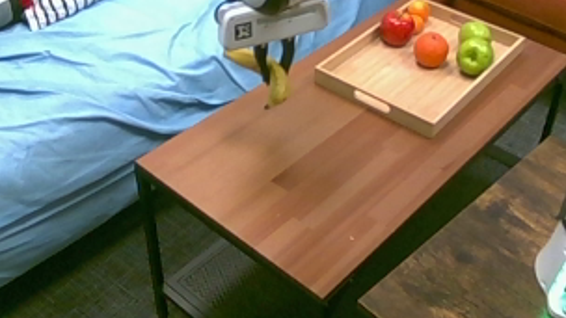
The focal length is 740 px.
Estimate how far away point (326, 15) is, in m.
1.303
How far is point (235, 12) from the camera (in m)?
1.232
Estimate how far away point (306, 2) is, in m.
1.262
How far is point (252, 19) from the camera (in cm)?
125.3
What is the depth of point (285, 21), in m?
1.279
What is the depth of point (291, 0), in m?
1.085
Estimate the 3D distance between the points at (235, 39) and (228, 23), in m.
0.037
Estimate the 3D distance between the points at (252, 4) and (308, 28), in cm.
22.9
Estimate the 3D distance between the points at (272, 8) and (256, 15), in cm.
17.0
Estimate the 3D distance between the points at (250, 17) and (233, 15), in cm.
3.1
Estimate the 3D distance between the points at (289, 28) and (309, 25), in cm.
3.9
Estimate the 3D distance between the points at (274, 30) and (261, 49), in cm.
4.4
